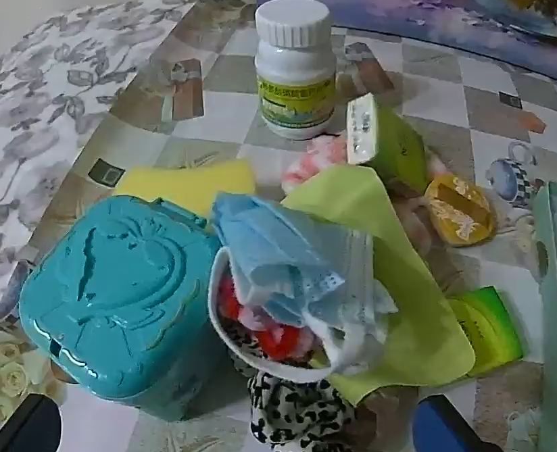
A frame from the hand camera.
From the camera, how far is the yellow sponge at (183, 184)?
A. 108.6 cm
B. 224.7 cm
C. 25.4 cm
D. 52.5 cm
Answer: C. 25.4 cm
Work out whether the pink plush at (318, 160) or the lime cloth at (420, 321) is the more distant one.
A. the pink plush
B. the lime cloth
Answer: A. the pink plush
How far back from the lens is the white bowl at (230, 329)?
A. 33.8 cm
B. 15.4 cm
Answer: B. 15.4 cm
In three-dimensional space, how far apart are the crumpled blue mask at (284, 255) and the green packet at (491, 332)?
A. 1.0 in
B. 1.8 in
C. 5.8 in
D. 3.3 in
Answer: C. 5.8 in
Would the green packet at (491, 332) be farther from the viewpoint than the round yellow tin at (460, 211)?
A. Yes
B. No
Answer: B. No
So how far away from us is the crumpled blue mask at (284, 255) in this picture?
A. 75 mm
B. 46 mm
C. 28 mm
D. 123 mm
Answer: D. 123 mm
